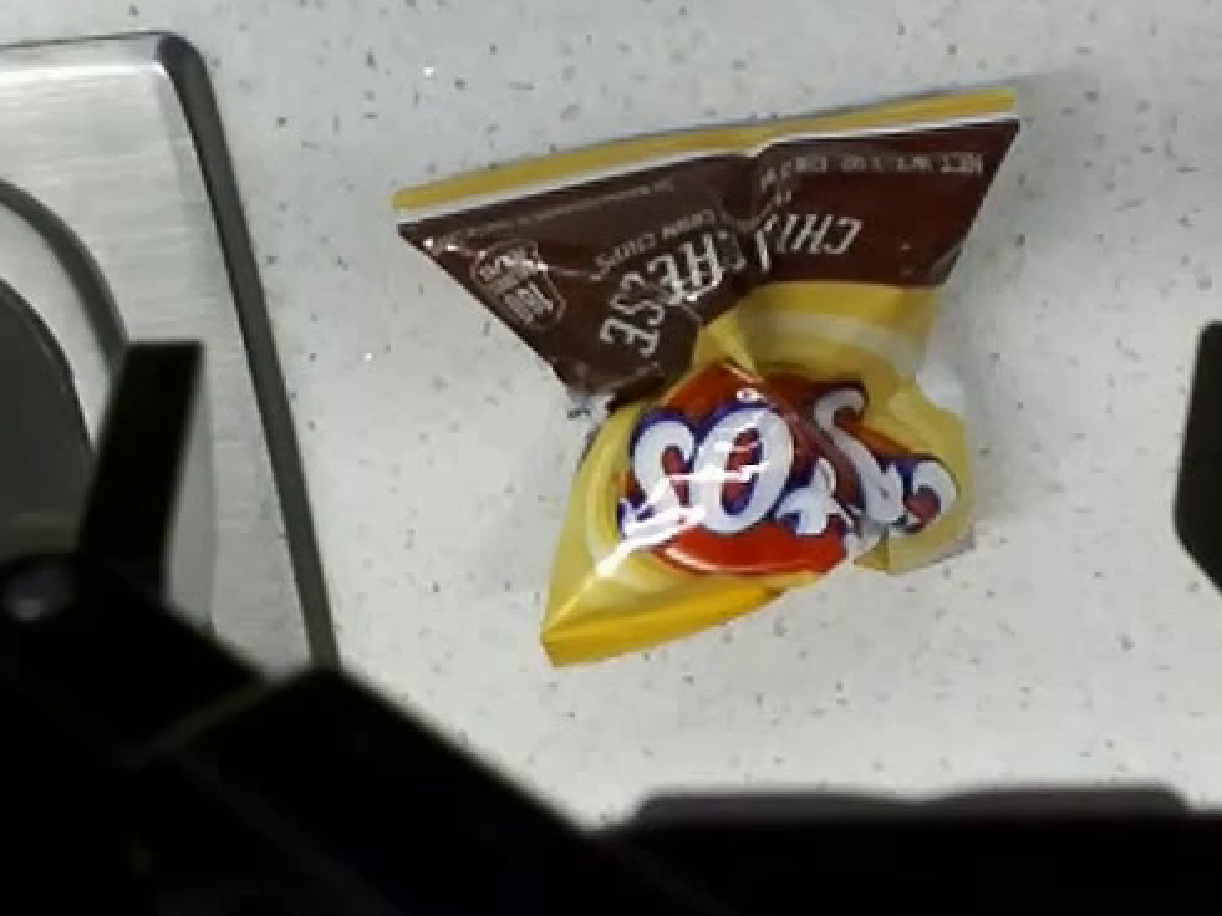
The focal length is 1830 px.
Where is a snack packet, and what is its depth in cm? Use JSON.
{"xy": [708, 267], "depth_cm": 36.9}
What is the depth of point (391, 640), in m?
0.46
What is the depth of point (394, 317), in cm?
42.4
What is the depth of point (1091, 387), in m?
0.42
